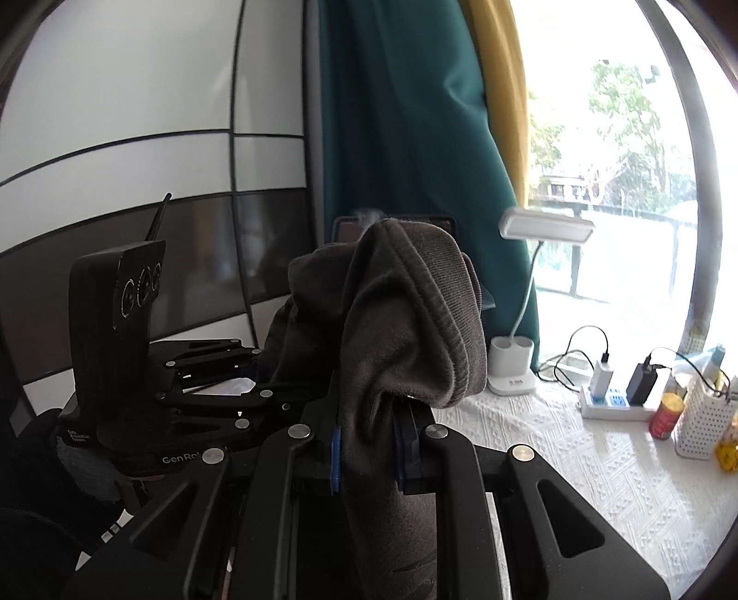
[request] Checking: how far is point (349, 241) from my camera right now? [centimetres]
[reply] approximately 52.9 cm
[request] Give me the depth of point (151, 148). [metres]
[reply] approximately 0.322 m
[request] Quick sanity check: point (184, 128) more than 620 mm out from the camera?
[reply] nope
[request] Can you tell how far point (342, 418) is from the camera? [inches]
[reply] approximately 3.5 in
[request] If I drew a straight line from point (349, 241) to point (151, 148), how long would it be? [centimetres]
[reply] approximately 41.2 cm
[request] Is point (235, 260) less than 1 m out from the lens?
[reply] yep
